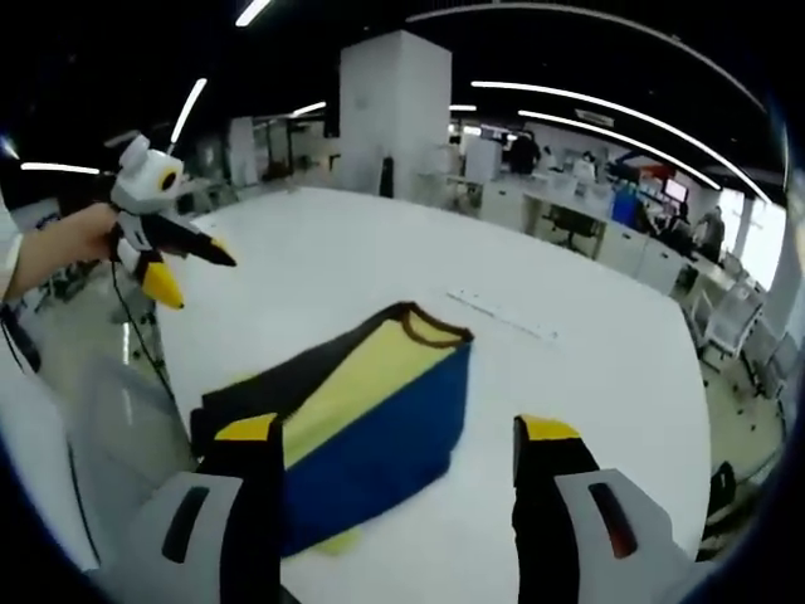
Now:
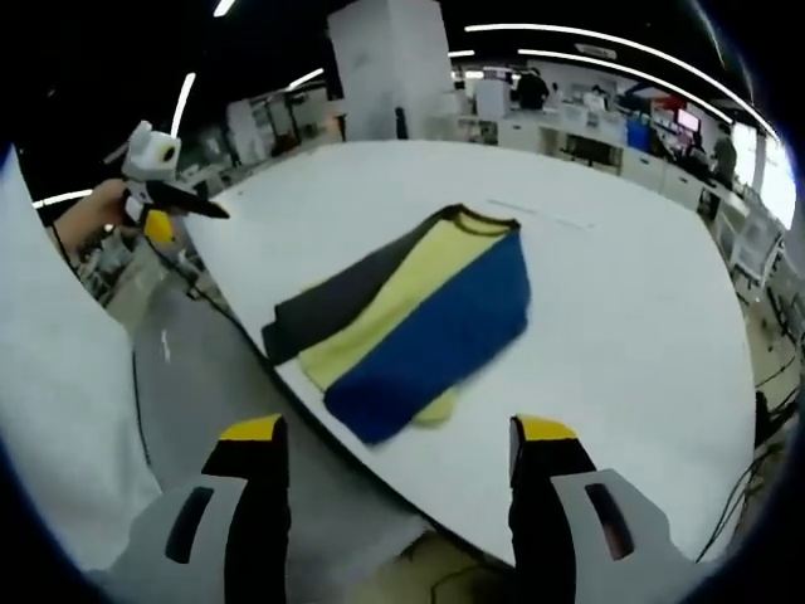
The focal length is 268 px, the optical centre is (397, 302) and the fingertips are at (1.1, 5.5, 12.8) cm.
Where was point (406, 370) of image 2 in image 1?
[321, 497]
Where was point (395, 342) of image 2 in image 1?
[314, 465]
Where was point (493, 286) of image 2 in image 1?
[427, 414]
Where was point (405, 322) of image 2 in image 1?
[328, 444]
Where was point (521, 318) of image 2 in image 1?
[444, 462]
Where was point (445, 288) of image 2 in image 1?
[377, 410]
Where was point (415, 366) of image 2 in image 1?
[331, 495]
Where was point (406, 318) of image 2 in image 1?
[330, 440]
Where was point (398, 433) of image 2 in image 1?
[306, 553]
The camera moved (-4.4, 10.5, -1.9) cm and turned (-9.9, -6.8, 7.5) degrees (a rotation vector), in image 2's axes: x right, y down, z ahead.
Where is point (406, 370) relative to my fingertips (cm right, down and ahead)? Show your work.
Same point in image 1: (321, 497)
Lens distortion: too large to triangulate
Estimated depth ≈ 26.8 cm
Right of the camera ≈ 0.9 cm
Down from the camera ≈ 7.0 cm
From the fingertips = (right, down, depth) - fingertips = (0.9, 7.0, 26.8) - (1.1, 5.5, 12.8) = (-0.2, 1.5, 14.0) cm
Between the fingers? no
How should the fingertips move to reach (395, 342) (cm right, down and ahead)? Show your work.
Same point in image 1: (314, 465)
Lens distortion: too large to triangulate
Estimated depth ≈ 30.1 cm
Right of the camera = (x - centre x) * depth / focal length = (395 - 397) * 30.1 / 268 = -0.2 cm
Down from the camera = (y - centre y) * depth / focal length = (342 - 302) * 30.1 / 268 = 4.5 cm
From the fingertips = (right, down, depth) - fingertips = (-0.2, 4.5, 30.1) - (1.1, 5.5, 12.8) = (-1.3, -1.0, 17.3) cm
Between the fingers? no
